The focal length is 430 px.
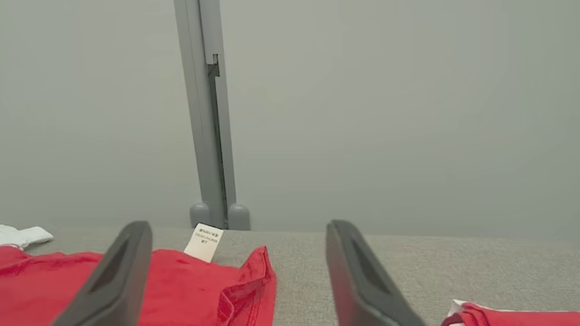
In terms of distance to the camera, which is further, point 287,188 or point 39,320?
point 287,188

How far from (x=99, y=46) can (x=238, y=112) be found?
0.825ft

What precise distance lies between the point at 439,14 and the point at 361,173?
25.3 centimetres

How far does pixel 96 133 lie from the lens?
0.739m

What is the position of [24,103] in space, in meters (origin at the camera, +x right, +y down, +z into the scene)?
(-0.479, -0.109, 0.727)

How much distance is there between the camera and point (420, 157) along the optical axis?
0.708m

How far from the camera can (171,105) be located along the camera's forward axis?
2.334 ft

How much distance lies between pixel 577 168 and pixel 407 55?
12.07 inches

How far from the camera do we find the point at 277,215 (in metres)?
0.769

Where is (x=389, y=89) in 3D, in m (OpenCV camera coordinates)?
(0.143, -0.108, 0.673)

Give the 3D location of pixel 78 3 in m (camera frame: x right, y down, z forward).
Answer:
(-0.336, -0.255, 0.662)

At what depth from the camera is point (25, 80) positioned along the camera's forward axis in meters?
0.711

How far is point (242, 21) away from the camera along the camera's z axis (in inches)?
25.76

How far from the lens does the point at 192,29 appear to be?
669mm

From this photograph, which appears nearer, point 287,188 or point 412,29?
point 412,29

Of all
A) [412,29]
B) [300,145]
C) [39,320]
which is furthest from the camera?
[300,145]

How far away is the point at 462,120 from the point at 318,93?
0.214m

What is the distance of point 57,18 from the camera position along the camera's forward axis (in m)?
0.672

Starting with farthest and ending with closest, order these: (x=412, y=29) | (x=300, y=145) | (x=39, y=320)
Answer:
(x=300, y=145) → (x=412, y=29) → (x=39, y=320)

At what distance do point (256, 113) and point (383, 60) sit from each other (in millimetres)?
205

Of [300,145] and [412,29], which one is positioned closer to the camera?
[412,29]

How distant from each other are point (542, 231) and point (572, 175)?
0.099 metres

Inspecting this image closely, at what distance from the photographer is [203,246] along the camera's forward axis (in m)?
0.364
